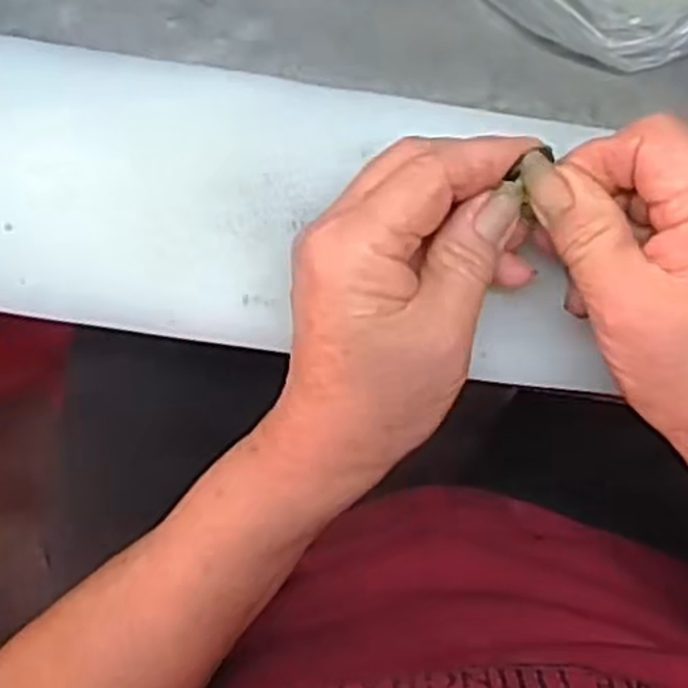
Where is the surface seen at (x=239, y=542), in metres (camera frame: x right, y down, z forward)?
(-0.032, 0.060, 0.286)

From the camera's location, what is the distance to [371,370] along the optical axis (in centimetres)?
27.3

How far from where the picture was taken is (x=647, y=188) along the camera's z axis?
0.892ft

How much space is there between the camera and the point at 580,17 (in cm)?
32.4

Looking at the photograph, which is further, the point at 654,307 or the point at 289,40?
the point at 289,40

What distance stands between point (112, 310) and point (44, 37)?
0.098m

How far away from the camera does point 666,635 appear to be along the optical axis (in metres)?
0.352

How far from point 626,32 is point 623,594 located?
0.217 meters

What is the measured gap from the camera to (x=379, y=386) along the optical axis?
0.900ft

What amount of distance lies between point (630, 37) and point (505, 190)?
8.5cm

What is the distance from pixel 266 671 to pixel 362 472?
0.099 meters

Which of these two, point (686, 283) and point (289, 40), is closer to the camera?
point (686, 283)

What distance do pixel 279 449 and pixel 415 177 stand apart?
3.61 inches

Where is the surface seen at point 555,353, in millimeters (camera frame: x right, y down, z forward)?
(75, 3, 333)

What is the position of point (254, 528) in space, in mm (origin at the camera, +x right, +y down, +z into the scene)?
(-27, 56, 285)

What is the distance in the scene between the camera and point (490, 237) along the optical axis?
11.54 inches

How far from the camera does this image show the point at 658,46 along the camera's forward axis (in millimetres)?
328

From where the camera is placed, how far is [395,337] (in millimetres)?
273

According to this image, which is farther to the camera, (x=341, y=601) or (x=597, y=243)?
(x=341, y=601)

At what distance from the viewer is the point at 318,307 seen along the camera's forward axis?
27.7 cm
